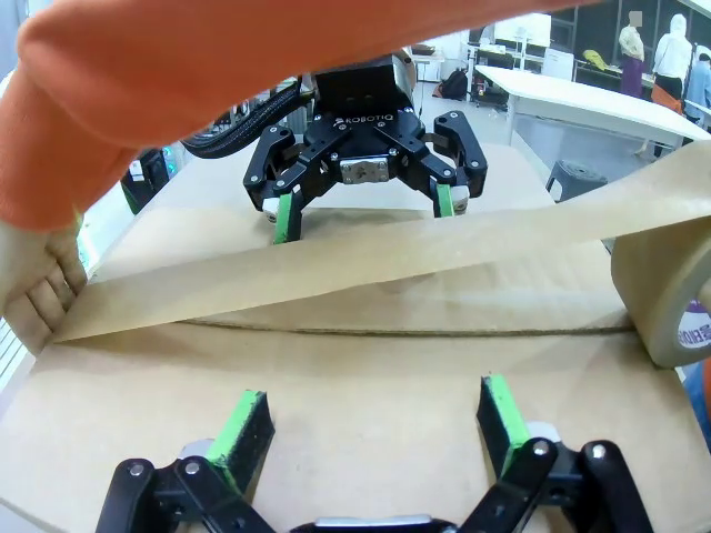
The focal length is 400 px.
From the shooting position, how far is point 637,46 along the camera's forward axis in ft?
10.707

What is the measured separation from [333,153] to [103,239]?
0.556m

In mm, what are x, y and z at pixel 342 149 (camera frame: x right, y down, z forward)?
(-9, -82, 253)

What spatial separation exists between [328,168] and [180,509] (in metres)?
0.217

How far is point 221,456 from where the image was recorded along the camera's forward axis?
98 mm

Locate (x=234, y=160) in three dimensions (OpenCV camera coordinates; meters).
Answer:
(-0.206, -0.195, 0.640)

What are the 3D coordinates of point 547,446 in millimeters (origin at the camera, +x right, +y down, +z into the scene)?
(50, 45, 92)

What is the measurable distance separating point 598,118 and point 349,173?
1.367 m

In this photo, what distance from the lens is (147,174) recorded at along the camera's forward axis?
191.5 centimetres

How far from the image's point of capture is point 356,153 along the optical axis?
0.822 feet

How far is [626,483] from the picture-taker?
7.2cm

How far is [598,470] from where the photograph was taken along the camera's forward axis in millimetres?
78

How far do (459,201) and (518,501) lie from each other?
0.599 ft

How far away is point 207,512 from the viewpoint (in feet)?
0.262

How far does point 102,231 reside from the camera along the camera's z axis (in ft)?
1.971

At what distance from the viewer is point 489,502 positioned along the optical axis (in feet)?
0.248

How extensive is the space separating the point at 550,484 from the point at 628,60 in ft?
17.196
